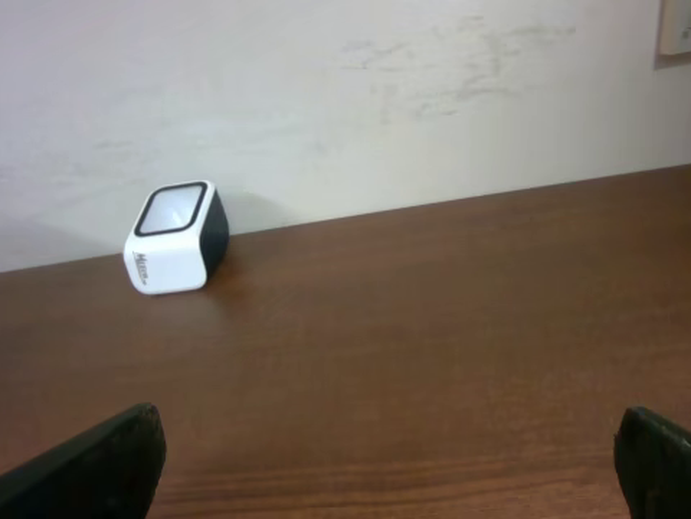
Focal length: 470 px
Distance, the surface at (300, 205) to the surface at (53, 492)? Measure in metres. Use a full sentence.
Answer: The 3D distance between the surface at (300, 205) and the surface at (53, 492) comes to 0.585m.
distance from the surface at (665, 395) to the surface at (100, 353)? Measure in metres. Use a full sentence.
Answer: Measured point to point, the surface at (665, 395) and the surface at (100, 353) are 0.480m apart.
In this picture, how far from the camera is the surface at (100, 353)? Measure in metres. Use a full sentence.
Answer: The range from the camera to the surface at (100, 353) is 0.471m.
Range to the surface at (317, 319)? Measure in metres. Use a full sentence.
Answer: From the viewpoint of this photo, the surface at (317, 319) is 0.442m away.
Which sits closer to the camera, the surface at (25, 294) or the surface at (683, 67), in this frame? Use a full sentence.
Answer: Between the surface at (25, 294) and the surface at (683, 67), the lens is nearest to the surface at (683, 67).
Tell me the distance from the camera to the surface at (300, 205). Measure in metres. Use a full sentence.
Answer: Relative to the camera, the surface at (300, 205) sits at a depth of 0.644m.
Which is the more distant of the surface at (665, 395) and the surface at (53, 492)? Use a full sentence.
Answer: Comparing the surface at (53, 492) and the surface at (665, 395), the more distant object is the surface at (665, 395).
